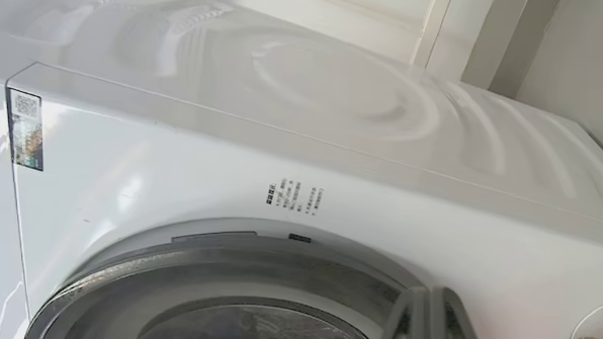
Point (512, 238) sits 0.44 m from the camera.
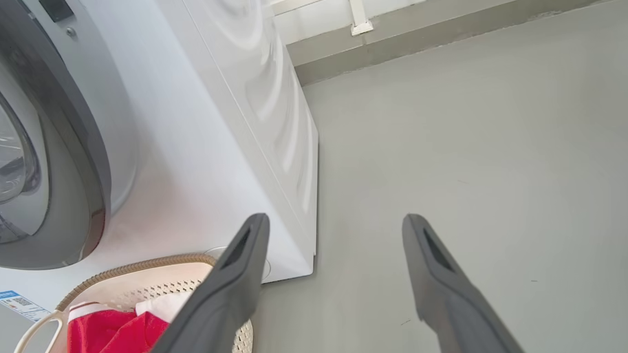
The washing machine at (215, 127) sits 0.36 m from the camera.
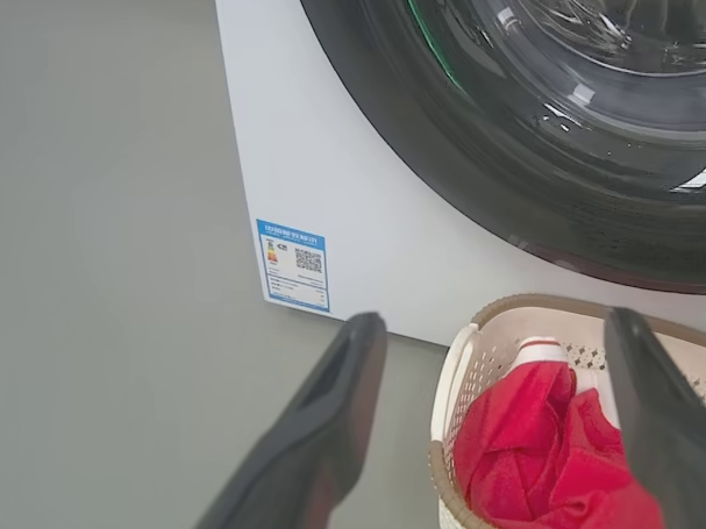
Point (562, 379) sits 0.44 m from the camera.
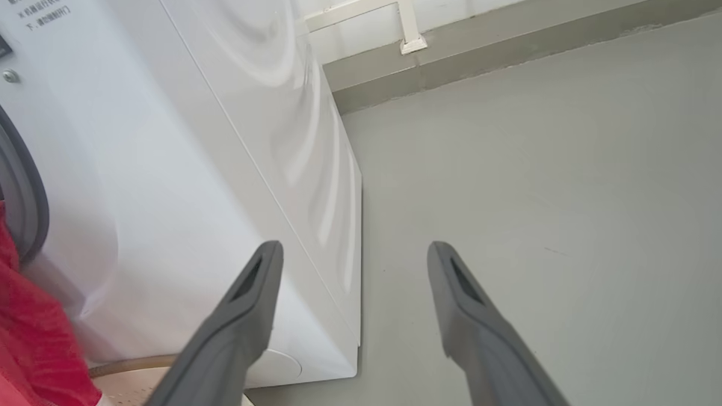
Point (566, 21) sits 0.87 m from the camera.
